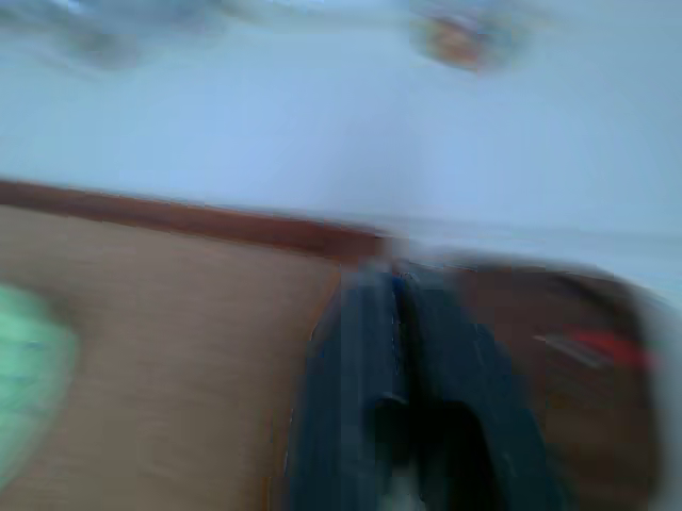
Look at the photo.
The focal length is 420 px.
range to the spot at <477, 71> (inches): 11.0
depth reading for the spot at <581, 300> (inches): 6.3
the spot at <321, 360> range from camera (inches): 2.6
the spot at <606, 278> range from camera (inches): 6.4
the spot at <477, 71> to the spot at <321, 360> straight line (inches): 10.8
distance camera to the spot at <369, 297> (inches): 3.0
